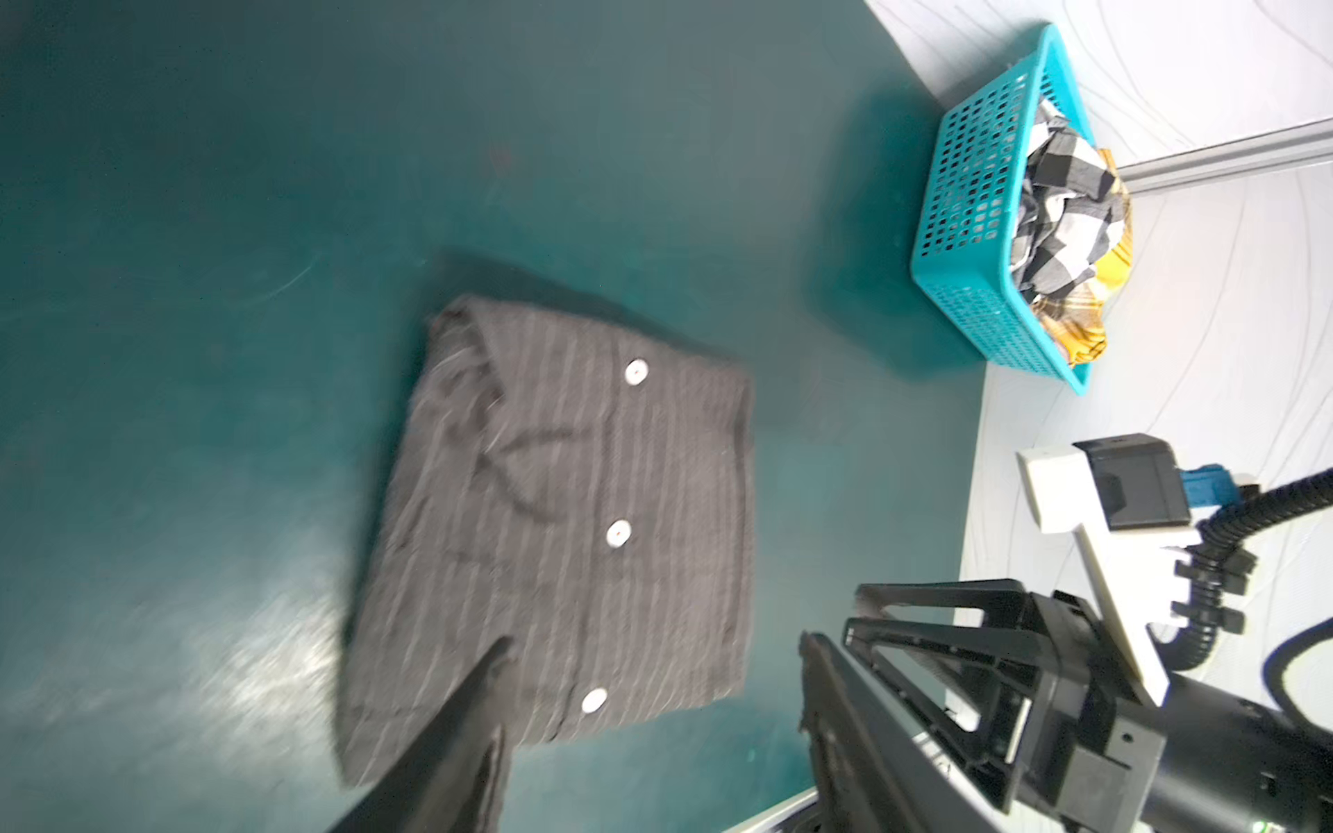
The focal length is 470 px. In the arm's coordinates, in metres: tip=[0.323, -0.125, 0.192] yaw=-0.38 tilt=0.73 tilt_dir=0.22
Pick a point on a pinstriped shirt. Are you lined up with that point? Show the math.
Pinstriped shirt: pixel (566, 522)
Where the gripper would land if lowered straight down: (462, 508)
Offset right in the picture ~ 0.049 m
Offset up in the picture ~ -0.015 m
Picture right, in the arm's axes = (cos(yaw), sin(yaw)) = (cos(-0.38), sin(-0.38)) = (0.929, -0.371)
Picture up, in the arm's axes = (-sin(yaw), cos(yaw)) = (0.371, 0.929)
Move = offset right * picture right + offset up * picture up = 0.049 * (0.929, -0.371) + (-0.015) * (0.371, 0.929) = (0.040, -0.032) m
New position = tip + move = (0.323, -0.125) + (0.040, -0.032) = (0.363, -0.157) m
Distance to move = sqrt(0.040**2 + (-0.032)**2) = 0.051 m
Lined up (within 0.02 m)? 0.051 >= 0.02, so no
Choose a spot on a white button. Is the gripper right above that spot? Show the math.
White button: pixel (618, 533)
Where the gripper would land if lowered straight down: (462, 508)
Offset right in the picture ~ 0.078 m
Offset up in the picture ~ -0.026 m
Picture right, in the arm's axes = (cos(yaw), sin(yaw)) = (cos(-0.38), sin(-0.38)) = (0.929, -0.371)
Picture up, in the arm's axes = (-sin(yaw), cos(yaw)) = (0.371, 0.929)
Move = offset right * picture right + offset up * picture up = 0.078 * (0.929, -0.371) + (-0.026) * (0.371, 0.929) = (0.063, -0.053) m
New position = tip + move = (0.323, -0.125) + (0.063, -0.053) = (0.386, -0.178) m
Distance to move = sqrt(0.063**2 + (-0.053)**2) = 0.082 m
Lined up (within 0.02 m)? 0.082 >= 0.02, so no
